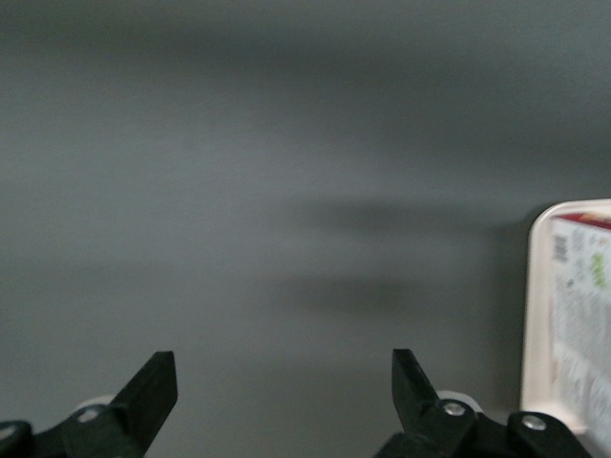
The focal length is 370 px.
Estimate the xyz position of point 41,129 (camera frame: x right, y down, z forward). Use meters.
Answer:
(-0.265, -0.104, 0.365)

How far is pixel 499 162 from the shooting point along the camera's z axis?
1.228 ft

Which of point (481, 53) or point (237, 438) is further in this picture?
point (237, 438)

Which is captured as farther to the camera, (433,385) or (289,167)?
(433,385)

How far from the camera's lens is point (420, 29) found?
0.35 m

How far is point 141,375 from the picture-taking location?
126 mm

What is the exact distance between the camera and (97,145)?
0.37 metres

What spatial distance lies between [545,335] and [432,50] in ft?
1.08

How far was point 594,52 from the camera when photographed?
0.35 m

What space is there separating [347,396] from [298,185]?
24.7cm

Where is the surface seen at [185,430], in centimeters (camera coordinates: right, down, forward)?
(-14.4, 23.2, 43.3)

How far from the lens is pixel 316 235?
388 mm

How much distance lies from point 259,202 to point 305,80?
0.13 m

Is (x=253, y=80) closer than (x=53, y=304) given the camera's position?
Yes

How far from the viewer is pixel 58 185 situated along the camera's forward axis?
376 mm

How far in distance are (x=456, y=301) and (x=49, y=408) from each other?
1.576ft

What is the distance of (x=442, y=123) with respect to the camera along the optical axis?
1.202 ft

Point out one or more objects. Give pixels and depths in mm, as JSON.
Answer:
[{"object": "box", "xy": [582, 296], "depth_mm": 352}]
